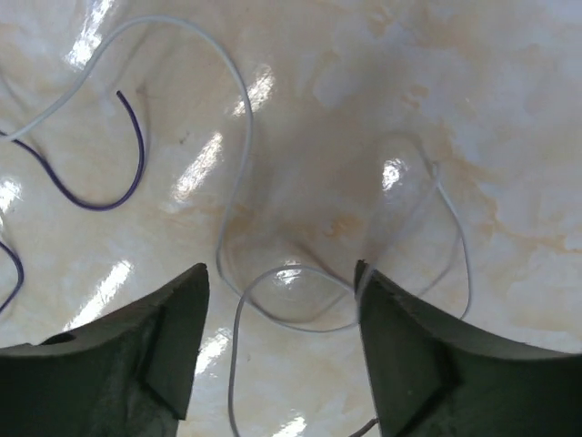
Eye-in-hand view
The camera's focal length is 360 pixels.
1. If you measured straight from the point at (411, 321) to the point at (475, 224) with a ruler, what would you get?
81 millimeters
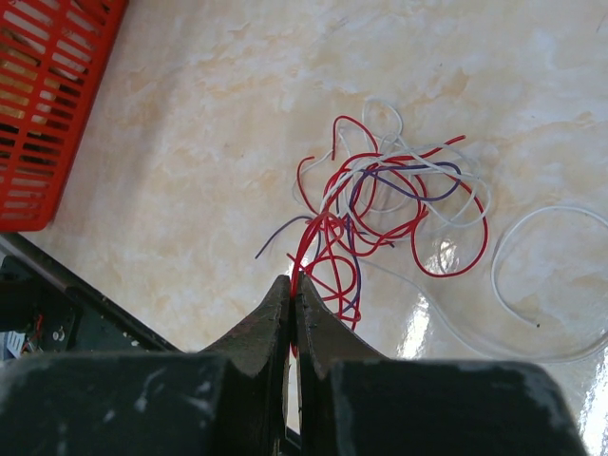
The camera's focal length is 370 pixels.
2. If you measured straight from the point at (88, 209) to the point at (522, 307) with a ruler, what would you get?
460 millimeters
